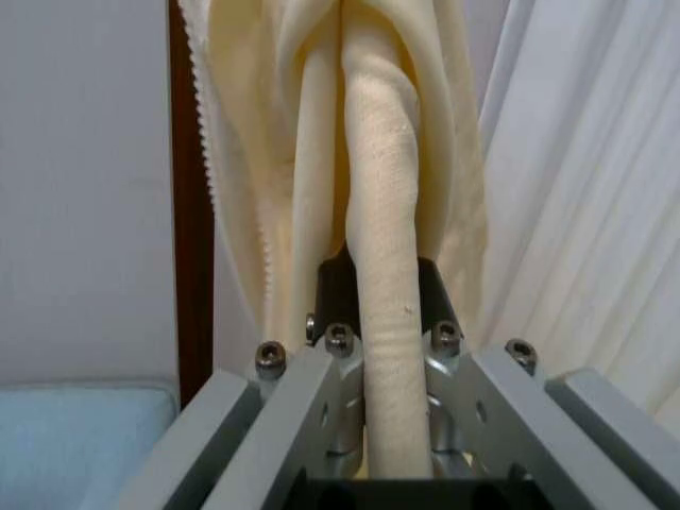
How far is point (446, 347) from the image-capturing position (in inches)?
3.66
